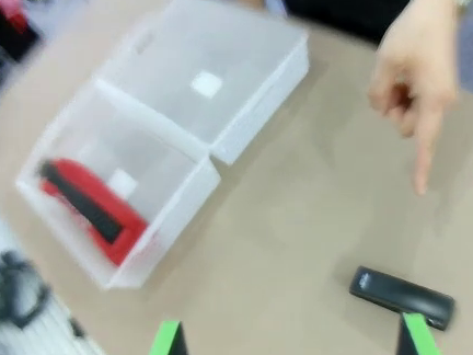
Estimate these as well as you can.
Query: will need to grip the black stapler at (400, 296), how wide is it
(in cm) Reply in plain English.
Result: The real-world width of the black stapler at (400, 296) is close to 3 cm.
Query: I'd like the distance from the camera to the black stapler at (400, 296). (in cm) Reply in plain English.
Result: Along the camera's viewing axis, the black stapler at (400, 296) is 39 cm out.
